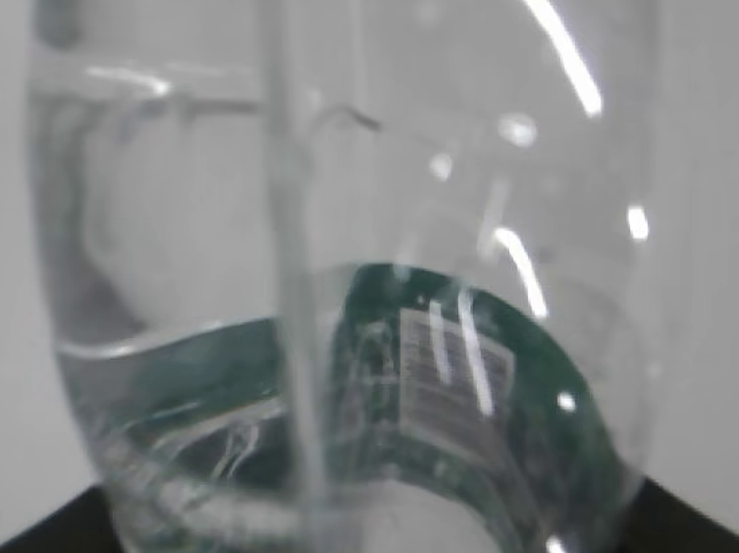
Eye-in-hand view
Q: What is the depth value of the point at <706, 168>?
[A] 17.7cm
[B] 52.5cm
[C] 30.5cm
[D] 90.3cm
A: C
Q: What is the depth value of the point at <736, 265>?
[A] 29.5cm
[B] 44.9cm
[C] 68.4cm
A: A
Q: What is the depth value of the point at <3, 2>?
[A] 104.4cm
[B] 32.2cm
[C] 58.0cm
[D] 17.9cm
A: B
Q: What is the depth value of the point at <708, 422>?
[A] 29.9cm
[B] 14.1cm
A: A
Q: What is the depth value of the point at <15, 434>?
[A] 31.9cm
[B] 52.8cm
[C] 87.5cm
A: A
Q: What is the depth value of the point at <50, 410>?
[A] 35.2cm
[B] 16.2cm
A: A
